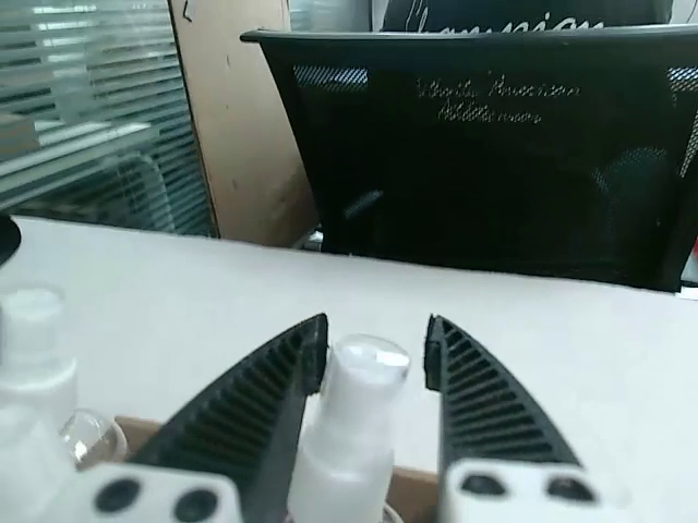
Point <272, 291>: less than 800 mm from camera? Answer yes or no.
Yes
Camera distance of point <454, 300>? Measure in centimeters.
40.6
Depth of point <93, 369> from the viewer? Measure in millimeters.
332
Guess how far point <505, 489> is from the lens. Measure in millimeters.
75
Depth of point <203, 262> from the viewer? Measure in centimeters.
46.9
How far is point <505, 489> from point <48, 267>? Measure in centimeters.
49.8
